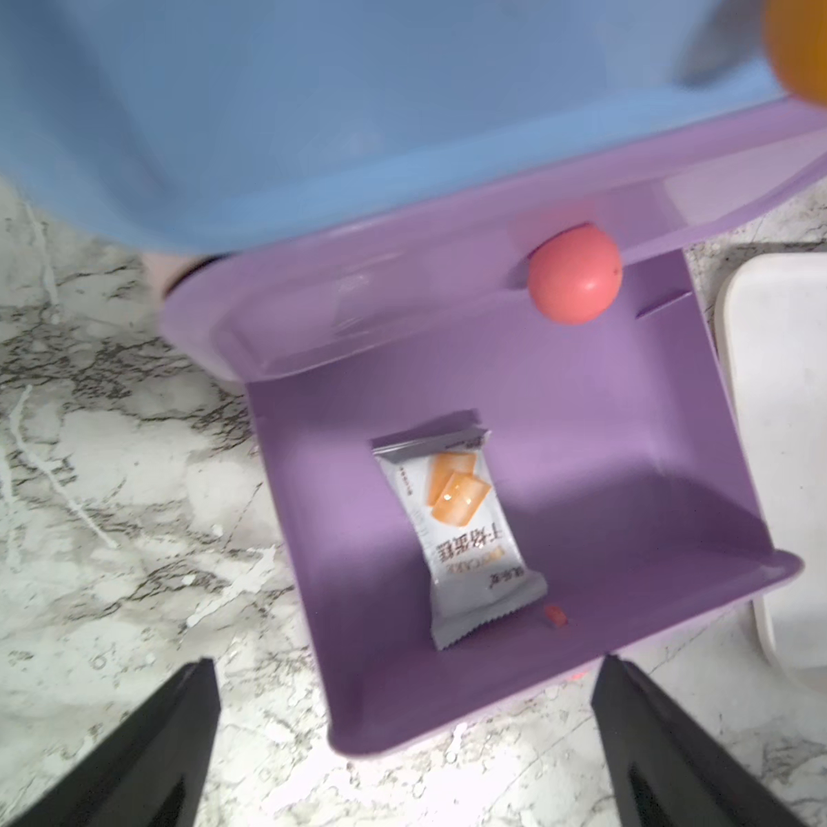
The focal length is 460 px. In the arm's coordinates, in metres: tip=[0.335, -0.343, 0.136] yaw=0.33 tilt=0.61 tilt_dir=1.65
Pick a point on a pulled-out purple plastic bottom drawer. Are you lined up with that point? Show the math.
Pulled-out purple plastic bottom drawer: at (655, 460)
Where the gripper would land, going straight down: (354, 568)
Offset right in the picture ≈ 0.156 m
Offset up in the picture ≈ 0.048 m
Picture right, in the arm's axes = (cos(yaw), sin(yaw)) = (cos(0.33), sin(0.33)) = (0.946, 0.324)
Picture up, in the arm's axes = (-sin(yaw), cos(yaw)) = (-0.324, 0.946)
Move = offset right · picture right + offset up · picture up = 0.156 · (0.946, 0.324) + 0.048 · (-0.324, 0.946) = (0.132, 0.096) m
New position = tip + move = (0.335, -0.343) + (0.132, 0.096) = (0.467, -0.247) m
Length of the move = √(0.132² + 0.096²) = 0.163 m
Lined up (within 0.02 m)? 0.163 ≥ 0.02, so no
